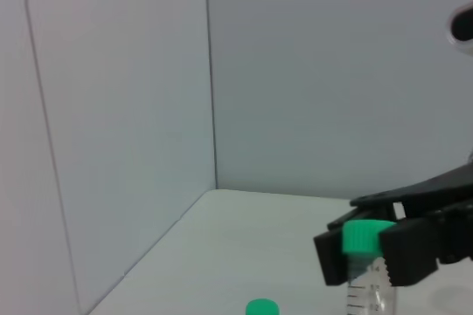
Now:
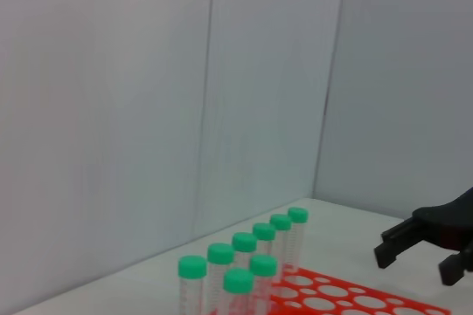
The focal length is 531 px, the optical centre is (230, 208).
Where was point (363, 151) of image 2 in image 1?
[272, 121]
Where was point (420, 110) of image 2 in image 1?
[337, 61]
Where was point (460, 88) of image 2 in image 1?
[383, 27]
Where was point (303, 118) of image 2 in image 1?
[192, 93]
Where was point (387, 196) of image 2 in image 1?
[310, 173]
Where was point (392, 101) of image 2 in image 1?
[299, 54]
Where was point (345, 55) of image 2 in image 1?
out of view
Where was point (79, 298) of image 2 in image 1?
out of view
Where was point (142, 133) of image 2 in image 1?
out of view
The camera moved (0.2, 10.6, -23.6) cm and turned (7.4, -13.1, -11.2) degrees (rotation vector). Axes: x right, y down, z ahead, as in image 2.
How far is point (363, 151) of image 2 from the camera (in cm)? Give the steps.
Same point in image 1: (272, 121)
Lens distortion: small
Without the rotation = (272, 121) rotated by (-7.4, 13.1, 11.2) degrees = (407, 210)
Shift in y = 210 − 151 = 59 px
Pixels from centre = 210 − 208 = 2 px
Depth = (focal length × move down − pixels from centre × move ahead) / shift = (531 × 10.6 − 2 × (-23.6)) / 59 = (5628.6 − (-47.2)) / 59 = 5675.8 / 59 = 96.2 cm
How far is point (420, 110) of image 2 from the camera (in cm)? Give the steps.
Same point in image 1: (337, 61)
Lens distortion: small
Without the rotation = (337, 61) rotated by (-7.4, 13.1, 11.2) degrees = (489, 161)
Shift in x = 489 − 420 = 69 px
Pixels from centre = 489 − 230 = 259 px
Depth = (focal length × move right − pixels from centre × move ahead) / shift = (531 × 0.2 − 259 × (-23.6)) / 69 = (106.2 − (-6112.4)) / 69 = 6218.6 / 69 = 90.1 cm
